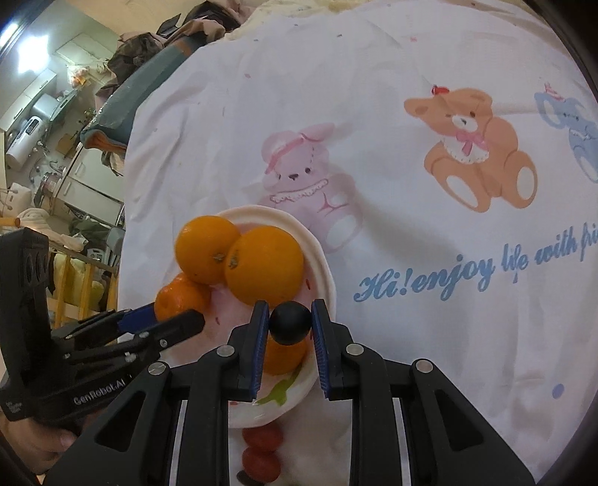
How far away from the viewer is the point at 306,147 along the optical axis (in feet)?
0.698

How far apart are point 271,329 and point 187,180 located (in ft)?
0.857

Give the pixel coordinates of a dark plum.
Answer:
(290, 322)

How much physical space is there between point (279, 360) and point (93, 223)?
240.6 centimetres

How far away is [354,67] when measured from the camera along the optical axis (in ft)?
0.701

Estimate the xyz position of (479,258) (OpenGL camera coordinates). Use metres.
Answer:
(0.113, -0.006, -0.104)

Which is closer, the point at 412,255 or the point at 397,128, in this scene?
the point at 412,255

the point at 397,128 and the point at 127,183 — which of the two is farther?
the point at 127,183

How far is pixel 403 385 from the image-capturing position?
0.201ft

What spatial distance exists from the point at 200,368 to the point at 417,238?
0.460 ft

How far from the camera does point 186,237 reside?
0.602 ft

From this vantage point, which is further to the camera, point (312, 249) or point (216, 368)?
point (312, 249)

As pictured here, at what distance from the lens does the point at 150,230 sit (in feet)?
0.966

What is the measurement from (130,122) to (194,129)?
0.170m

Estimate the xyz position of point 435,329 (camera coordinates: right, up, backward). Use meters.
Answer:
(0.086, -0.048, -0.111)

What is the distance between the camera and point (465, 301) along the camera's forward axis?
0.103m

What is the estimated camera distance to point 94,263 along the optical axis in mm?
1050

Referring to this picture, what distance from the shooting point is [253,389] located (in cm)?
6.8
